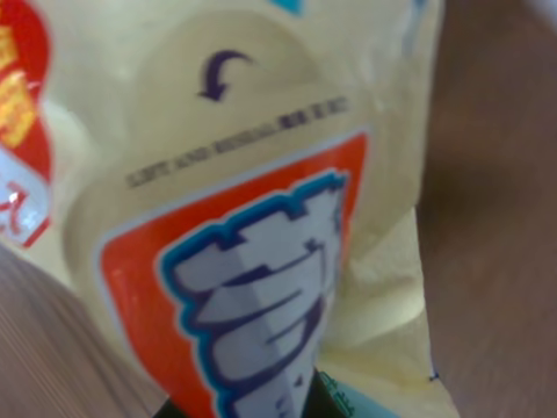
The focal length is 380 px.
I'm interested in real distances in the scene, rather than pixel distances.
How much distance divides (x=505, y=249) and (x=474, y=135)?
0.177 ft

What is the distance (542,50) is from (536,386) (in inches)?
5.97

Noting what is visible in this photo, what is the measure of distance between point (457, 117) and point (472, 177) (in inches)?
1.13

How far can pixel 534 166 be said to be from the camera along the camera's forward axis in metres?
0.18

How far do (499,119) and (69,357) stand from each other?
0.24 m

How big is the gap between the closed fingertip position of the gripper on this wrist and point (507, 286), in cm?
13.8

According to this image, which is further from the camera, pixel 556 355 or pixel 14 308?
pixel 14 308

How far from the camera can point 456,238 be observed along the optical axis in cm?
18.0

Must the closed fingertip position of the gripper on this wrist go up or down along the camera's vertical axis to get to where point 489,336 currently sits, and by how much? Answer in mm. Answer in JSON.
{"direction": "down", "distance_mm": 23}

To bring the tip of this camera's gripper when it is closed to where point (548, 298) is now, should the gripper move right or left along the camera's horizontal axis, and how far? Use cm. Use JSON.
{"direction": "right", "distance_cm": 12.7}

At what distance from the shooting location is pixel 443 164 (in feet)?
0.60

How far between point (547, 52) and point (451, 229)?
0.303 ft

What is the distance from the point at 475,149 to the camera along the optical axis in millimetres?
182

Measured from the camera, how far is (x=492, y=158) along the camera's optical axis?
18.1cm

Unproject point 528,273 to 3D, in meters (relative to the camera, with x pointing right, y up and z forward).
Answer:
(0.112, -0.029, 0.177)

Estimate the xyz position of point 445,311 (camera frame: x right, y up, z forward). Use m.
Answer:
(0.076, -0.047, 0.178)

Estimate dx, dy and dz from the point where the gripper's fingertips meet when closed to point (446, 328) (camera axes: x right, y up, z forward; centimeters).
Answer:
(8.4, -2.0, 8.3)

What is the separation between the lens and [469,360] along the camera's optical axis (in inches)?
6.94

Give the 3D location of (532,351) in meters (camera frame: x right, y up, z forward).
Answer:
(0.112, -0.063, 0.175)

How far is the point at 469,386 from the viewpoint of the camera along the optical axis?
0.18 m

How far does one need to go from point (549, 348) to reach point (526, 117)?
0.10 metres

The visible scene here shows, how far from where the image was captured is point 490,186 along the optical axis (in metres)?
0.18

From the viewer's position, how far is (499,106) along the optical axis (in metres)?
0.18
